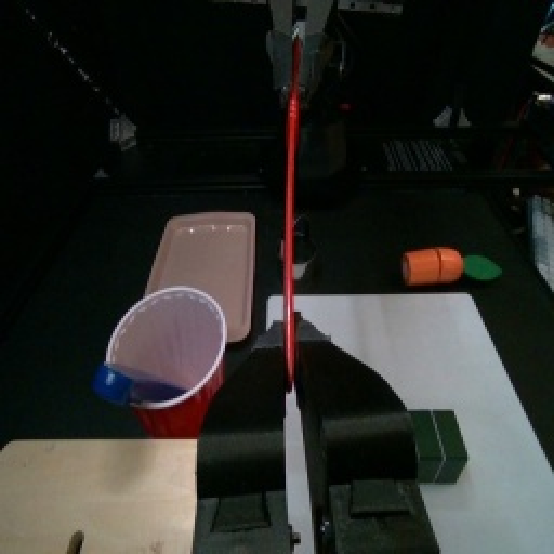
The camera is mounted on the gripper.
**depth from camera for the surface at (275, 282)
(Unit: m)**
Estimated at 0.463 m.

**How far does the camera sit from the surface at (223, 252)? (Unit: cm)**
That's 49.1 cm.

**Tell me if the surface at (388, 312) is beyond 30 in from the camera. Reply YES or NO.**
NO.

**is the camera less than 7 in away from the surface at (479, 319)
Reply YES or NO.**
NO.

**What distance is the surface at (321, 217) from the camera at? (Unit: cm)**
Depth: 55.3 cm.

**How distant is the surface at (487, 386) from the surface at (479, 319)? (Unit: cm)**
They're about 7.5 cm apart.

